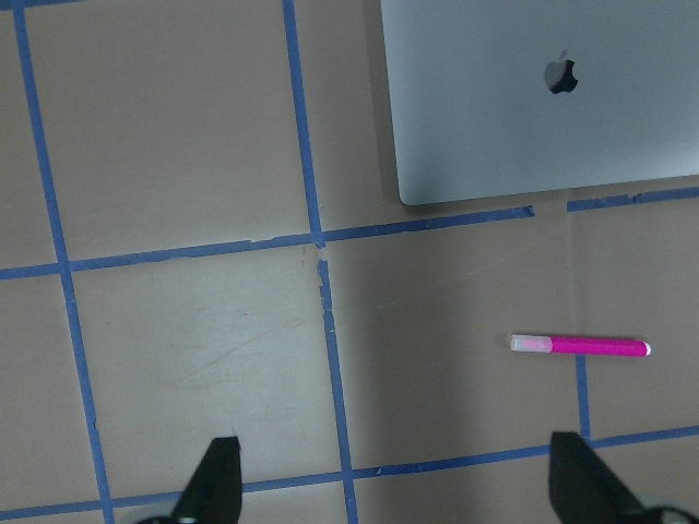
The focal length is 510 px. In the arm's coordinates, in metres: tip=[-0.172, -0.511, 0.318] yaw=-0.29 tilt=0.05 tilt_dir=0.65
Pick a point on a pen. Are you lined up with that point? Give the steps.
Pen: pixel (578, 347)
Where the gripper would land: (357, 300)
Gap right in the picture ≈ 0.209 m
Gap up in the picture ≈ -0.050 m
Picture right, in the arm's axes = (cos(yaw), sin(yaw)) = (cos(-0.29), sin(-0.29)) = (0.958, -0.286)
Picture up, in the arm's axes = (-sin(yaw), cos(yaw)) = (0.286, 0.958)
Move = gap right × picture right + gap up × picture up = 0.209 × (0.958, -0.286) + (-0.050) × (0.286, 0.958) = (0.186, -0.108) m
Goal = tip + move = (-0.172, -0.511) + (0.186, -0.108) = (0.014, -0.619) m
Distance to move = √(0.186² + (-0.108)²) = 0.215 m
Lined up (within 0.02 m)? 0.215 ≥ 0.02, so no
